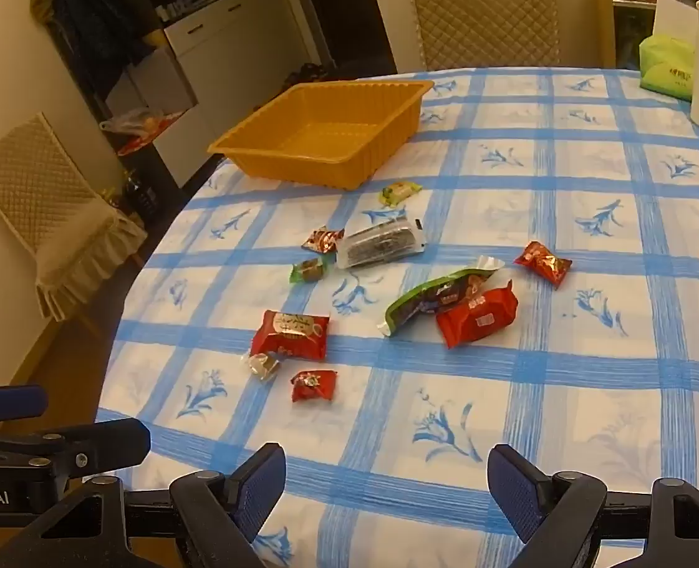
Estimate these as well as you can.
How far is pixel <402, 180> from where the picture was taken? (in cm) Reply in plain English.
54.7 cm, roughly.

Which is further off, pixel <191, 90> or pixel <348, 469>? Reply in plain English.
Pixel <191, 90> is the farther one.

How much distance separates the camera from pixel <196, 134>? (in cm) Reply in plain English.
About 240.1 cm.

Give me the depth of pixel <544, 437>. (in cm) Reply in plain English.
It's 28.1 cm away.

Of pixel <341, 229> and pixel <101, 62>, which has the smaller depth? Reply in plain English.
Pixel <341, 229>.

